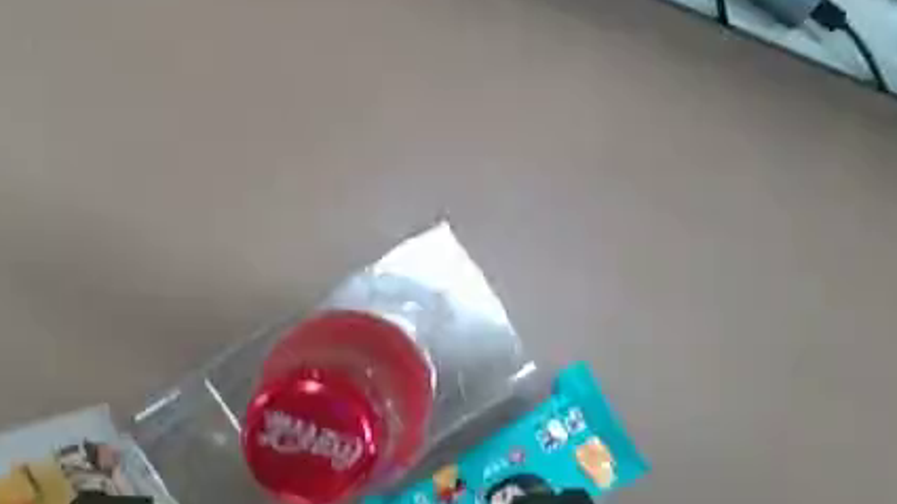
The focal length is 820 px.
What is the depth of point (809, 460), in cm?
47.8
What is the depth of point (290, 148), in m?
0.50
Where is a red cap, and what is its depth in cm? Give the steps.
Location: (313, 437)
Opposite edges: (243, 437), (385, 437)
Size in pixels = 385 - 243 = 142 px
True size ~ 2.8 cm
Distance = focal length * true size / size in pixels = 820 * 2.8 / 142 = 16.2 cm
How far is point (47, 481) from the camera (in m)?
0.26
